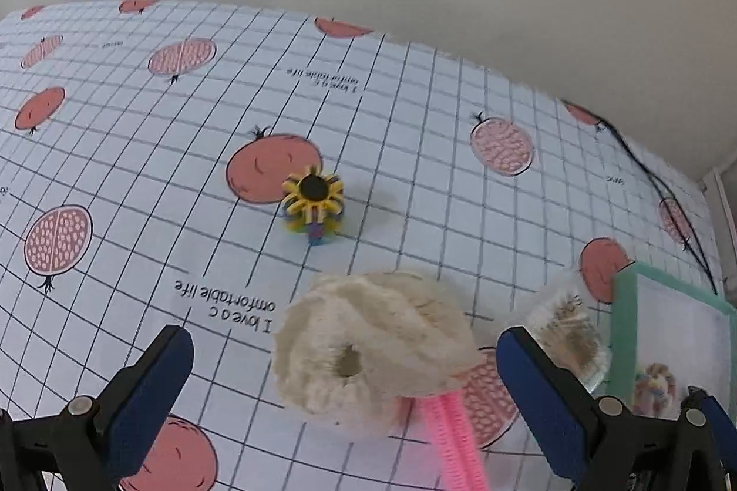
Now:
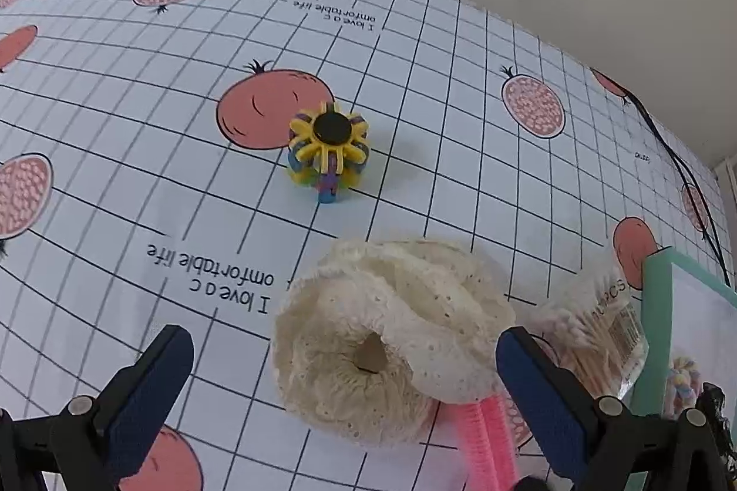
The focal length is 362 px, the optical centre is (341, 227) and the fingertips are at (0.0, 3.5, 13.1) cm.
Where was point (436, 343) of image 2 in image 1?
[396, 352]
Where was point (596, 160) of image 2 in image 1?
[564, 189]
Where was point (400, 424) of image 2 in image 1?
[374, 420]
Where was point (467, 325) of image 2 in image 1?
[416, 336]
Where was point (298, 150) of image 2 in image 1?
[289, 205]
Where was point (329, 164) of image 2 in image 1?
[312, 216]
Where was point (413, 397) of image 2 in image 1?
[379, 394]
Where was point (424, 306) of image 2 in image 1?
[383, 324]
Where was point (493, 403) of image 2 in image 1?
[454, 405]
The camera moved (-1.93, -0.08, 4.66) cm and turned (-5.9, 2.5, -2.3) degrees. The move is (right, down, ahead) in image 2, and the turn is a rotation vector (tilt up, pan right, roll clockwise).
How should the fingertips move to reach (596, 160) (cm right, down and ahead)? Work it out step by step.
Same point in image 1: (564, 189)
Lens distortion: too large to triangulate
Depth by eye ~ 24.2 cm
Right of the camera ~ 21.2 cm
Down from the camera ~ -5.6 cm
Offset = (right, down, depth) - fingertips = (21.2, -5.6, 24.2) - (0.0, 3.5, 13.1) = (21.2, -9.1, 11.1) cm
Would the fingertips close on that exact spot? no
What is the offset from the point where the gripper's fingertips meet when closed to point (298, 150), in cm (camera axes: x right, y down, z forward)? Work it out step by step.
Same point in image 1: (289, 205)
Lens distortion: small
Without the rotation = (289, 205) rotated by (5.9, -2.5, 2.3) degrees = (274, 164)
Disparity in x = 274 - 298 = -24 px
Pixels from centre = 274 - 341 = -67 px
Depth = (focal length * move right - pixels from centre * move ahead) / disparity = (362 * (-1.93) - (-67) * 4.66) / (-24) = (-698.66 - (-312.22)) / (-24) = -386.44 / (-24) = 16.1 cm
Right of the camera = (x - centre x) * depth / focal length = (298 - 341) * 16.1 / 362 = -1.9 cm
Down from the camera = (y - centre y) * depth / focal length = (150 - 227) * 16.1 / 362 = -3.4 cm
Offset = (right, down, depth) - fingertips = (-1.9, -3.4, 16.1) - (0.0, 3.5, 13.1) = (-1.9, -6.9, 3.0) cm
Would the fingertips close on that exact spot? no
